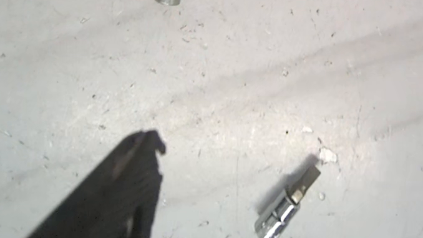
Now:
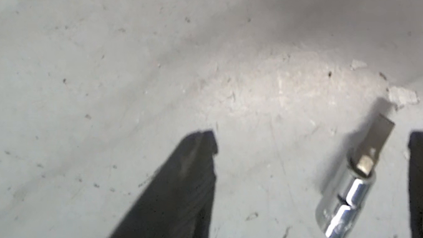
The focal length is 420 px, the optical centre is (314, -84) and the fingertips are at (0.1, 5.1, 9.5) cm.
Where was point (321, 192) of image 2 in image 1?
[259, 213]
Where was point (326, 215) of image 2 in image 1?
[264, 227]
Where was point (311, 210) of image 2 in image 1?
[249, 224]
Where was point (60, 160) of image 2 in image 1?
[66, 156]
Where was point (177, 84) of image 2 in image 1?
[180, 117]
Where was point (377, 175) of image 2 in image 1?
[301, 205]
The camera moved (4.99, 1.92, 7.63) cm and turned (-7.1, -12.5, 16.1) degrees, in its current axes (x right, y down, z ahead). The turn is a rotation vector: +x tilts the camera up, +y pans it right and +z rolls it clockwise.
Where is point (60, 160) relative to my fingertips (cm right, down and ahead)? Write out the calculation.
In image 1: (66, 156)
Lens distortion: small
Corrected for the turn = (66, 156) rotated by (7.1, 12.5, -16.1) degrees = (244, 115)
Shift in x = 244 - 60 = 184 px
Pixels from centre = 244 - 314 = -70 px
Depth = (focal length · move right - pixels from centre · move ahead) / shift = (420 · 4.99 - (-70) · 7.63) / 184 = (2095.8 - (-534.1)) / 184 = 2629.9 / 184 = 14.3 cm
Right of the camera ≈ -8.6 cm
Down from the camera ≈ 7.8 cm
Offset = (right, down, depth) - fingertips = (-8.6, 7.8, 14.3) - (0.1, 5.1, 9.5) = (-8.7, 2.7, 4.8) cm
If I closed now, would that point be between the fingertips? no
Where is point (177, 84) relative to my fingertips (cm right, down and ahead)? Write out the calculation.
In image 1: (180, 117)
Lens distortion: small
Corrected for the turn = (180, 117) rotated by (7.1, 12.5, -16.1) degrees = (327, 66)
Shift in x = 327 - 177 = 150 px
Pixels from centre = 327 - 314 = 13 px
Depth = (focal length · move right - pixels from centre · move ahead) / shift = (420 · 4.99 - 13 · 7.63) / 150 = (2095.8 - 99.19) / 150 = 1996.61 / 150 = 13.3 cm
Right of the camera ≈ -4.3 cm
Down from the camera ≈ 5.0 cm
Offset = (right, down, depth) - fingertips = (-4.3, 5.0, 13.3) - (0.1, 5.1, 9.5) = (-4.4, -0.1, 3.8) cm
If I closed now, would that point be between the fingertips? no
